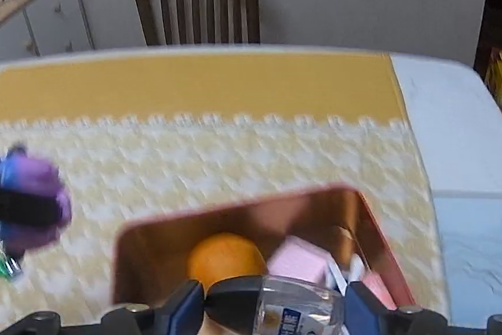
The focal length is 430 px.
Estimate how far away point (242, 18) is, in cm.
112.0
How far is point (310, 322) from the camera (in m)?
0.133
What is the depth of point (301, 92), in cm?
52.3
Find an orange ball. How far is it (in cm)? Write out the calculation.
Position in the image: (222, 255)
Endpoints: (187, 269), (257, 249)
Size in pixels = √((257 - 187)² + (269 - 249)²) = 73 px
Real size ≈ 5.0 cm
Distance from the camera = focal length · real size / size in pixels = 430 · 5.0 / 73 = 29.5 cm
